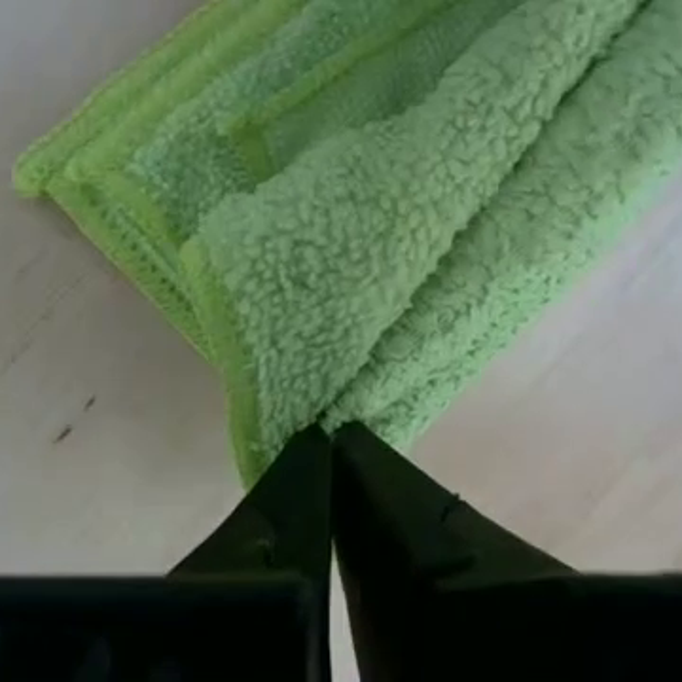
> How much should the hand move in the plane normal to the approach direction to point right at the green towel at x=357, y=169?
Right: 0.6 centimeters / up: 4.9 centimeters.
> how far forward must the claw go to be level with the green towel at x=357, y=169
0.7 centimeters.
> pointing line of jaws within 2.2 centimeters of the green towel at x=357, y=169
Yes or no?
No.
